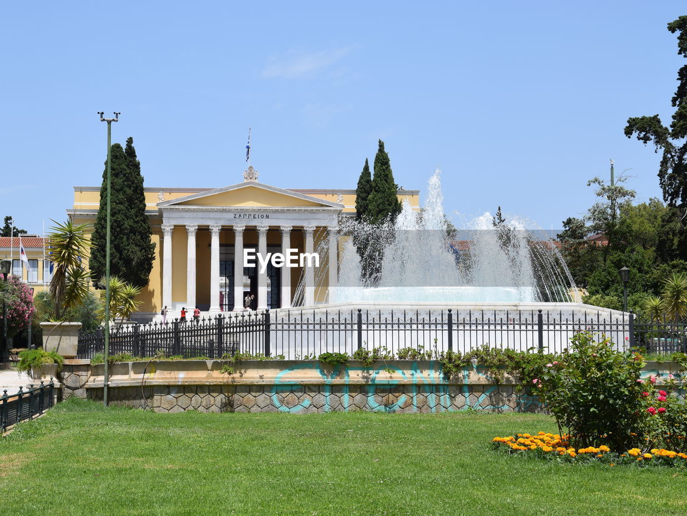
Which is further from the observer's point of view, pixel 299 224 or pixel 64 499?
pixel 299 224

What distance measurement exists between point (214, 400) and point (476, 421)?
525 centimetres

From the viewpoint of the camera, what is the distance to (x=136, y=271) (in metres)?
51.5

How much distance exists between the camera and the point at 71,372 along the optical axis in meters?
16.9

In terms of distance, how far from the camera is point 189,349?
1702cm

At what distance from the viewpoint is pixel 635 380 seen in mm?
9895

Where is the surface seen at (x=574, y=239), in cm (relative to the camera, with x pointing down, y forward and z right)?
(-130, 5596, 1596)

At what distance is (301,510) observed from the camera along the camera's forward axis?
25.4ft

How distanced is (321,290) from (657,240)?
23.2 metres

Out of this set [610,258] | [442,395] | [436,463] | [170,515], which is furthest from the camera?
[610,258]

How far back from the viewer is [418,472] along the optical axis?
939cm

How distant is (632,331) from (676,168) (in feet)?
96.1

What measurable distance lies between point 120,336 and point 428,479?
10951mm

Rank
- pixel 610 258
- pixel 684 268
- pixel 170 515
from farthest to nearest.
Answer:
1. pixel 610 258
2. pixel 684 268
3. pixel 170 515

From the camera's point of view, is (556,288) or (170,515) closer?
(170,515)

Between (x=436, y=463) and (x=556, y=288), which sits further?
(x=556, y=288)

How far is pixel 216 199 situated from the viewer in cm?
5528

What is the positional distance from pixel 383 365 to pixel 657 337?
5.71 meters

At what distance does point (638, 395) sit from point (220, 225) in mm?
47052

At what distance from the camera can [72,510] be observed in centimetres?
778

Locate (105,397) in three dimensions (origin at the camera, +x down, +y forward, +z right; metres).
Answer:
(2.80, 16.30, -4.80)

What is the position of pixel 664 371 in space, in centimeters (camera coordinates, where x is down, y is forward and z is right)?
(223, 1587, 629)

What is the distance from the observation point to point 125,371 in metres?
16.8
